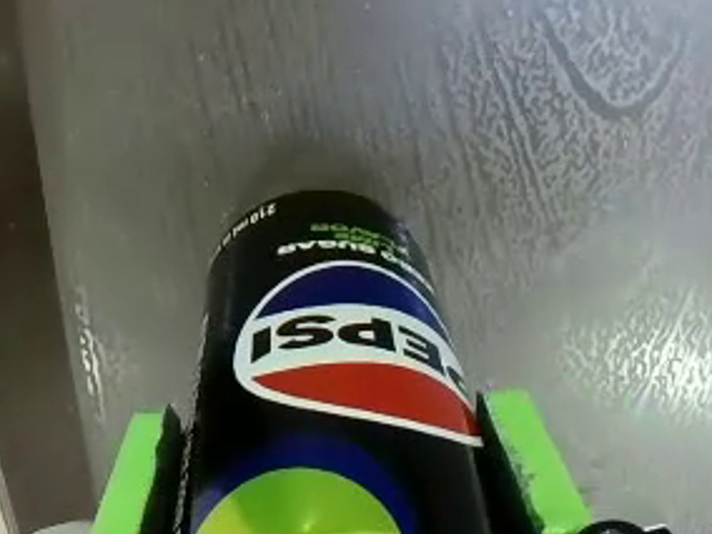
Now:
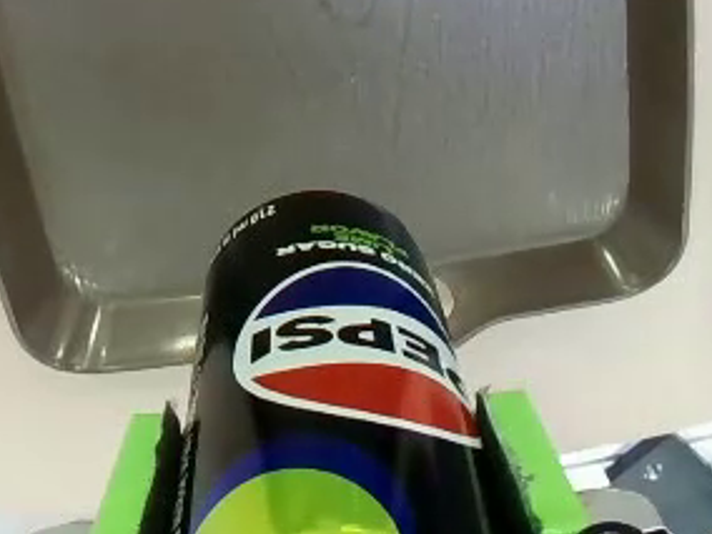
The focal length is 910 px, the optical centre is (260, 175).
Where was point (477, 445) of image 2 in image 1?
on the gripper
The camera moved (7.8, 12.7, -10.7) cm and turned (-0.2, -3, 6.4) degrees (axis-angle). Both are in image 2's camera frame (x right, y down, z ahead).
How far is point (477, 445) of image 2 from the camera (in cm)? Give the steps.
Same point in image 1: it moves with the camera, so can't triangulate
Depth ≈ 13.2 cm
